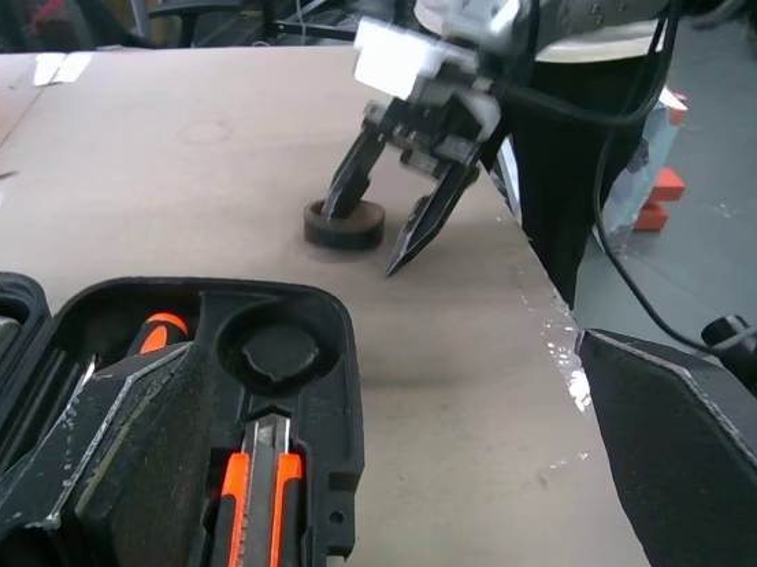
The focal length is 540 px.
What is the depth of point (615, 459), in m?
0.09
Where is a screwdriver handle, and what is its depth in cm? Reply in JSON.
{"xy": [164, 329], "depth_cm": 24.4}
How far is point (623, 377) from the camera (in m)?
0.09
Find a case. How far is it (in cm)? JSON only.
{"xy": [60, 512], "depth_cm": 5.5}
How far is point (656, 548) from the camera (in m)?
0.08
